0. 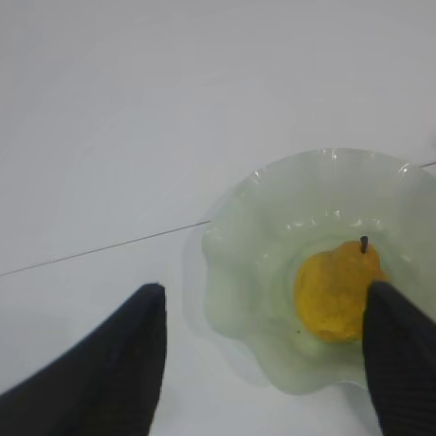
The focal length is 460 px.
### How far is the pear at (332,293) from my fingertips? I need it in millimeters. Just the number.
218

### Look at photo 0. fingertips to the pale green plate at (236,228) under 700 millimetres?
Yes.

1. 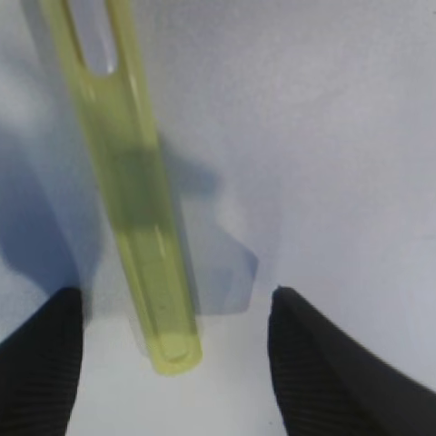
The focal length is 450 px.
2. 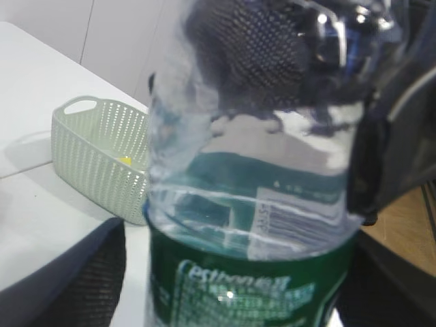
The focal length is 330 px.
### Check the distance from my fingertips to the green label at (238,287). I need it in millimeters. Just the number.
56

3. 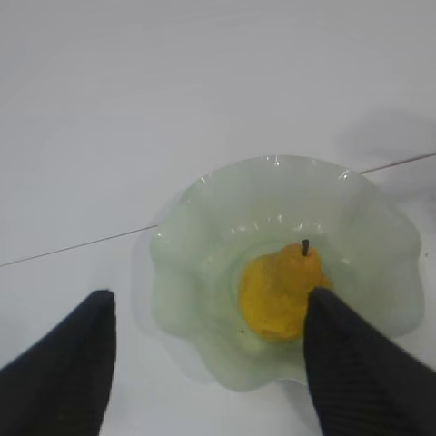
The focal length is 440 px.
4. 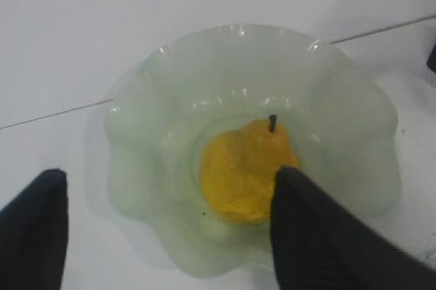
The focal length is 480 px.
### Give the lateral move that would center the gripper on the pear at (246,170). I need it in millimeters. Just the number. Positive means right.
55

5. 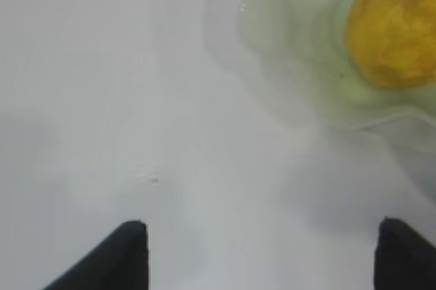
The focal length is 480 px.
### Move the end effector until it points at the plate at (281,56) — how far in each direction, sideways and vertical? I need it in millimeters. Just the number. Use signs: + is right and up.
13, 9

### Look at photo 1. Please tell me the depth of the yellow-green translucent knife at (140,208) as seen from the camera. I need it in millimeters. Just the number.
103

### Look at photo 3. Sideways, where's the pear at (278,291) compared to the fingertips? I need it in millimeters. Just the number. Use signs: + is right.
53

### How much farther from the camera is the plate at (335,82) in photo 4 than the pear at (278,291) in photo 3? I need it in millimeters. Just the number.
62

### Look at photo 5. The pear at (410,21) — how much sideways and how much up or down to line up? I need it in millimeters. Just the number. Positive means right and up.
84, 31

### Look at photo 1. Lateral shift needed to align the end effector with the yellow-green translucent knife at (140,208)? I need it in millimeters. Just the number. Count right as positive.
-8

